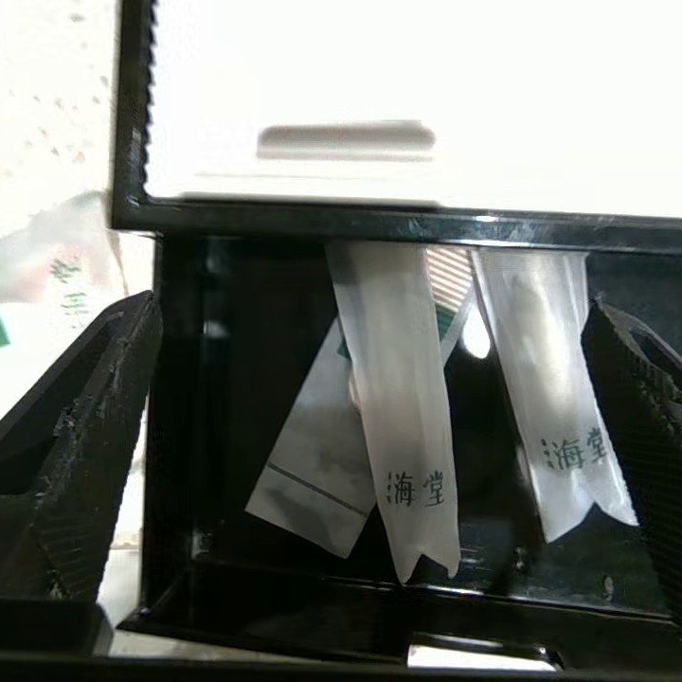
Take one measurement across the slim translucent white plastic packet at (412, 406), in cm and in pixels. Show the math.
Actual size ≈ 2.8 cm
Opposite edges: (360, 414), (447, 401)
Size in the image = √((447 - 360)² + (414 - 401)²) = 88 px
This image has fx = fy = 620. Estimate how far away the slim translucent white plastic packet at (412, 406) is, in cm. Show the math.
Distance from the camera = focal length × actual size / size in the image = 620 × 2.8 / 88 = 19.7 cm
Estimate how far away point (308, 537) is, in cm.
21.1
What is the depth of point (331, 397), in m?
0.205
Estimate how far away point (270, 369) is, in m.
0.210
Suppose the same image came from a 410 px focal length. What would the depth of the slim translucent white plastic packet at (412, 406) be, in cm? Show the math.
Distance from the camera = focal length × actual size / size in the image = 410 × 2.8 / 88 = 13.0 cm
